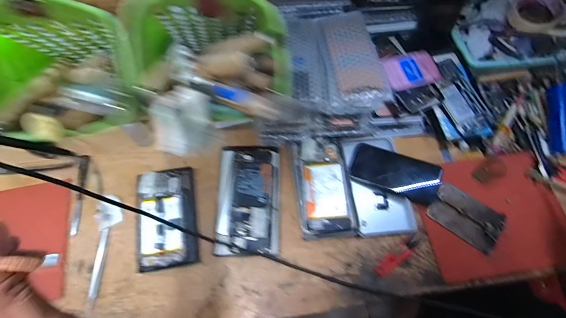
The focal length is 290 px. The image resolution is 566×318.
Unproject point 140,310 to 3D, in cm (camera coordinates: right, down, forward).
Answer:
(-22.3, 23.7, 46.0)

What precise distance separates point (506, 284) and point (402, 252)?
161 mm

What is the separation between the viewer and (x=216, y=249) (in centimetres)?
48.4

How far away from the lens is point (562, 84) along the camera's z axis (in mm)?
527

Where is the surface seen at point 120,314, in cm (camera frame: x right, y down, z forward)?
(-25.1, 23.9, 45.3)

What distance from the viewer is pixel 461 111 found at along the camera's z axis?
539 millimetres

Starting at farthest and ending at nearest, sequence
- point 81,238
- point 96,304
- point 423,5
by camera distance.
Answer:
1. point 423,5
2. point 81,238
3. point 96,304

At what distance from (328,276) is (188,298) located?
22.6 centimetres

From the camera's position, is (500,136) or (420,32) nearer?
(500,136)

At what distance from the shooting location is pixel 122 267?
48.6 cm

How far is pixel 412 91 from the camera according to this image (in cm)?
52.8

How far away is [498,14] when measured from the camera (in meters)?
0.61

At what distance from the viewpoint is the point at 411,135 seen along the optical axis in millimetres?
568

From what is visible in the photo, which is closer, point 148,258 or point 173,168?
point 148,258

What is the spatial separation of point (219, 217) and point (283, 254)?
12.7cm

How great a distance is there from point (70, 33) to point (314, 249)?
0.43 m

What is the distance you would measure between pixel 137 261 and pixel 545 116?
2.559ft

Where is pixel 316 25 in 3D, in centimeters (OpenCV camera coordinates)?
(5.8, -22.8, 50.1)

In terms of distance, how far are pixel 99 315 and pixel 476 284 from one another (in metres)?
0.59

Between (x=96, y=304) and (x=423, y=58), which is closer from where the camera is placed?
(x=96, y=304)

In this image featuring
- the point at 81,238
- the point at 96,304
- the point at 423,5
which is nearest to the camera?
the point at 96,304

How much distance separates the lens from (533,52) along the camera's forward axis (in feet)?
1.92

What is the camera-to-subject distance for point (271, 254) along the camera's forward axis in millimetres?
484
